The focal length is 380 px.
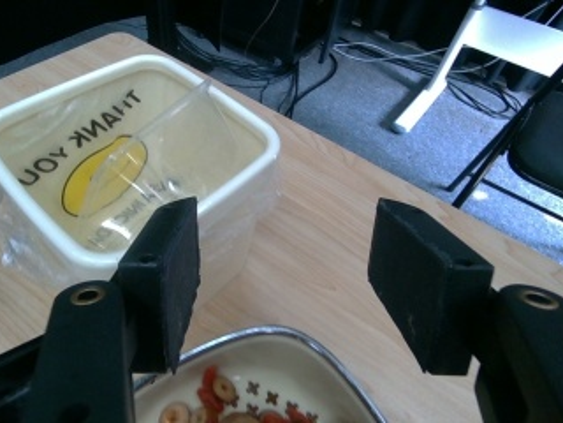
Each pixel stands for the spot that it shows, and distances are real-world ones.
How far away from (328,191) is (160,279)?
0.390 meters

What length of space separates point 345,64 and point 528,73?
825 mm

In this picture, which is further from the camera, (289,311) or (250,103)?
(250,103)

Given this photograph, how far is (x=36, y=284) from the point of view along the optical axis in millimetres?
316

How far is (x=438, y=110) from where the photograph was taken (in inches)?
67.78

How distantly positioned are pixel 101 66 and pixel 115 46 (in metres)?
0.059

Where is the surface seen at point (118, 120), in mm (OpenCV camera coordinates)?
(-142, -79, 322)

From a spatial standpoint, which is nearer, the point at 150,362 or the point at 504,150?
the point at 150,362

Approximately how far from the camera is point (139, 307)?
0.228 ft

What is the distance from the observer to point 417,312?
0.271 ft

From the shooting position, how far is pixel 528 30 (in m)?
1.467

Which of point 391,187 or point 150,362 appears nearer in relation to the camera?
point 150,362

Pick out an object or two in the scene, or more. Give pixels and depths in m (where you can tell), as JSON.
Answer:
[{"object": "snack bowl", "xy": [263, 386], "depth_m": 0.204}, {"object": "lettered tub", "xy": [131, 150]}]

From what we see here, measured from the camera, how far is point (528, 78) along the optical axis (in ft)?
6.156

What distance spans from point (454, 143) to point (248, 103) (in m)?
1.286

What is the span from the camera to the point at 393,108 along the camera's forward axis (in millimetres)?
1674

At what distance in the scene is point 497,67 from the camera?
1864 millimetres

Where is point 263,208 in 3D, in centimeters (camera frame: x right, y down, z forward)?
(-1.4, -0.2, 27.1)
